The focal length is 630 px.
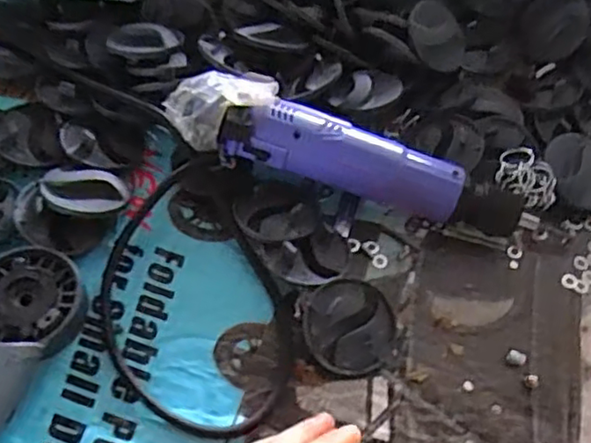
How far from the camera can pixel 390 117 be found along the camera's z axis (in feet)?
1.627

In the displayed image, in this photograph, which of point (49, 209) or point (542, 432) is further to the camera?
point (49, 209)

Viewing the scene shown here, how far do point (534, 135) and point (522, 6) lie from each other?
123mm

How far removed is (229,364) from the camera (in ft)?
1.249

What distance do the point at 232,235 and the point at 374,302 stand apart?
106 mm

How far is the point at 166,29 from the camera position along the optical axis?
477 millimetres

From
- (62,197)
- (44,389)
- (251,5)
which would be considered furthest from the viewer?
(251,5)

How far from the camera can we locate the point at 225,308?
39.7cm

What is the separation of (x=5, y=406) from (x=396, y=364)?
22.4 centimetres

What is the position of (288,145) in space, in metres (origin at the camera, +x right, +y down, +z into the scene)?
(-0.004, -0.050, 0.412)

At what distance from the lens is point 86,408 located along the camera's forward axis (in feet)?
1.205

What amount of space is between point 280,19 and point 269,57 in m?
0.039

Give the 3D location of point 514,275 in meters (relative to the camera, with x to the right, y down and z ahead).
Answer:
(0.147, 0.036, 0.424)

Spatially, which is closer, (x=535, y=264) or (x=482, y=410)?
(x=482, y=410)

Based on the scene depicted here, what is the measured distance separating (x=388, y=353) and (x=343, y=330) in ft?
0.107

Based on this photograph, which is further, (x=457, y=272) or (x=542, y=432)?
(x=457, y=272)

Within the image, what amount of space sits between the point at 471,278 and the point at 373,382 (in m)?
0.102

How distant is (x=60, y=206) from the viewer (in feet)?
1.323

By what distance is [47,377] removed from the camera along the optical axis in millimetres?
373

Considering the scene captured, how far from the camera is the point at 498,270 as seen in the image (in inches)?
16.77

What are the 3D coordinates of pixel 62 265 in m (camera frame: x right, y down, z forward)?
(-0.143, 0.027, 0.386)

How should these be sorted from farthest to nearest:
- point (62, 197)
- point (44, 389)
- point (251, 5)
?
point (251, 5)
point (62, 197)
point (44, 389)

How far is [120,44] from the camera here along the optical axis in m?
0.476
